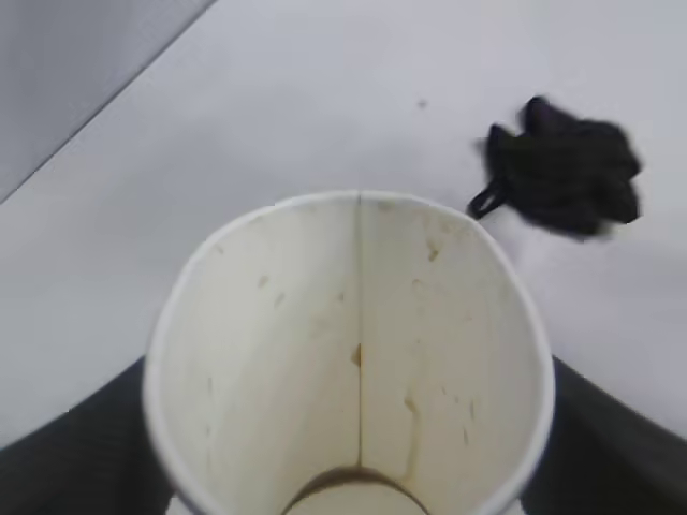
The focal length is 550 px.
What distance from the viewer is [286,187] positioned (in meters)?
0.376

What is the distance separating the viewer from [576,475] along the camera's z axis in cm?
8.6

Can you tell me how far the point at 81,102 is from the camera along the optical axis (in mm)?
381

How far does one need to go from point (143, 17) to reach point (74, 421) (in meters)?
0.369

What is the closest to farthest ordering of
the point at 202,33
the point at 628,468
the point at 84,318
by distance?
the point at 628,468 → the point at 84,318 → the point at 202,33

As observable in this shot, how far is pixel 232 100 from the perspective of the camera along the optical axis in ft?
1.287

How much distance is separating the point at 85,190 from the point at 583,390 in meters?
0.351

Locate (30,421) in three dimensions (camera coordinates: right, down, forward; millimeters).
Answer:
(-181, 101, 318)

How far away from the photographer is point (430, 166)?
387 millimetres

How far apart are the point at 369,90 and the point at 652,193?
0.678ft

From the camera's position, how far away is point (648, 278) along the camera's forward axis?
356mm

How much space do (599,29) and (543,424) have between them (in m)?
0.426

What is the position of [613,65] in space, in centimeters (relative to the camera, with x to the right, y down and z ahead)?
(20.0, -13.5, 42.4)

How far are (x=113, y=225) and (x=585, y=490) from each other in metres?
0.338

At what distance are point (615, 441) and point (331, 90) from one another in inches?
13.92

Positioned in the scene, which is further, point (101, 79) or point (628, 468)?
point (101, 79)

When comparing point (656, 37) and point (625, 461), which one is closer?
point (625, 461)

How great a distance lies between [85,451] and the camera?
7.5 cm

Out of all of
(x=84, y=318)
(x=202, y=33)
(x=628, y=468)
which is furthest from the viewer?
(x=202, y=33)

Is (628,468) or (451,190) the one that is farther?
(451,190)

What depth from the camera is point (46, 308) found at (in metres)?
0.342

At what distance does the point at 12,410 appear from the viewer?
0.322 metres

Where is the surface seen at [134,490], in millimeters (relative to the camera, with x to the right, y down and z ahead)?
(-34, 40, 89)
